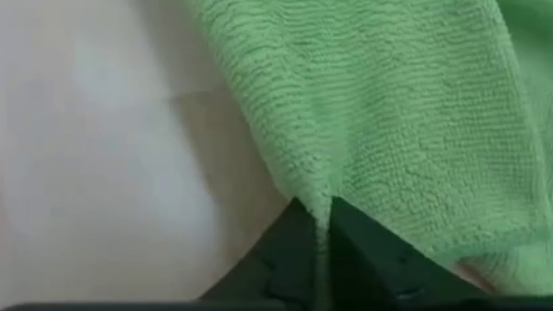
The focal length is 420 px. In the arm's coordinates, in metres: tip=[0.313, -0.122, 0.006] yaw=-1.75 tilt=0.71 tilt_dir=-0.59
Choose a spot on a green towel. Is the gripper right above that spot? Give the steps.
Green towel: pixel (450, 51)
Spot straight below the gripper: (283, 219)
Offset right in the image ~ 0.049 m
Offset up in the image ~ 0.054 m
Image right, in the arm's axes = (cos(yaw), sin(yaw)) = (cos(-1.75), sin(-1.75)) = (-0.178, -0.984)
Image up, in the arm's axes = (-sin(yaw), cos(yaw)) = (0.984, -0.178)
Move = offset right * image right + offset up * image up = 0.049 * (-0.178, -0.984) + 0.054 * (0.984, -0.178) = (0.044, -0.058) m
Goal = tip + move = (0.313, -0.122) + (0.044, -0.058) = (0.357, -0.180) m
Distance to move = sqrt(0.044**2 + (-0.058)**2) = 0.073 m
Lined up (within 0.02 m)? 0.073 >= 0.02, so no
